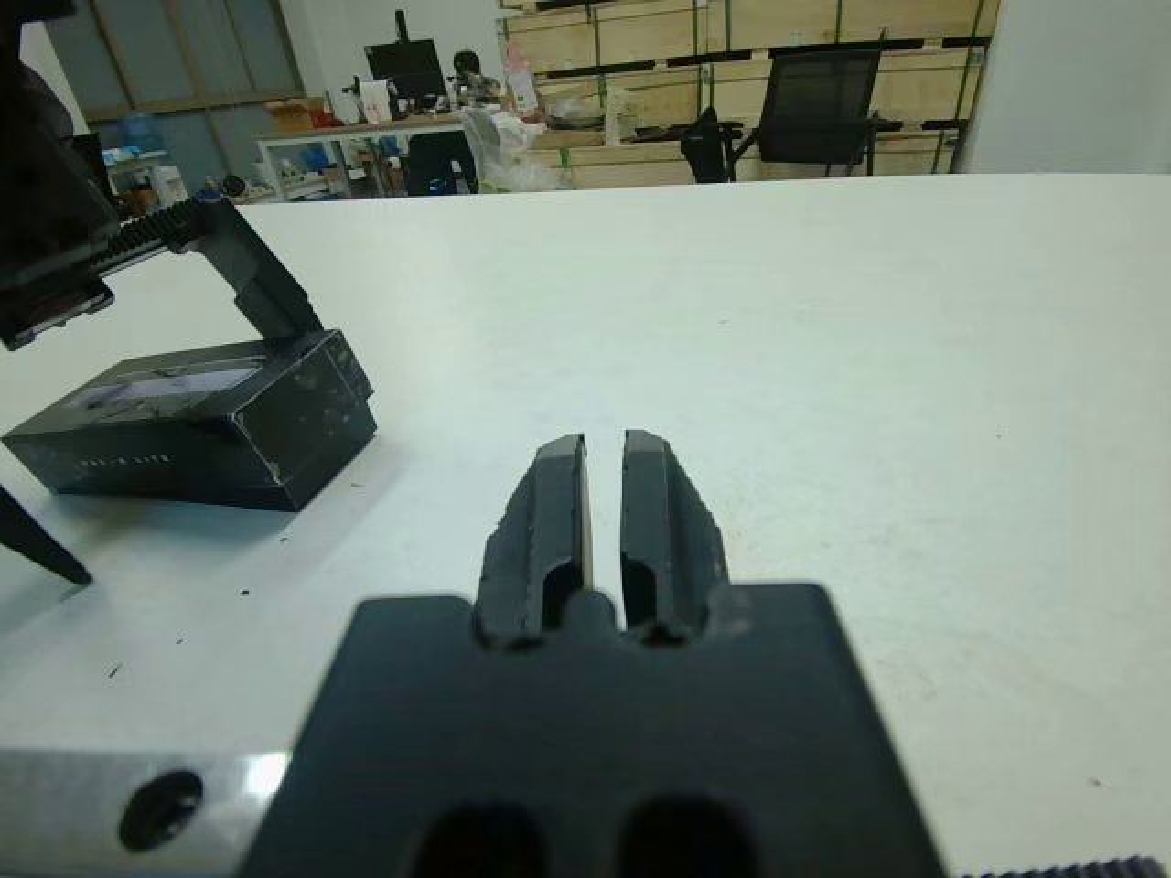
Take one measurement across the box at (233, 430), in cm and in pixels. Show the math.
Real size ≈ 12.1 cm
Edge pixels: (23, 459), (369, 412)
Size in pixels = √((369 − 23)² + (459 − 412)²) = 349 px
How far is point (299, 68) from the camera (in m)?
4.562
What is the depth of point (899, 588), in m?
0.128
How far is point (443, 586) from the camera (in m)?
0.141
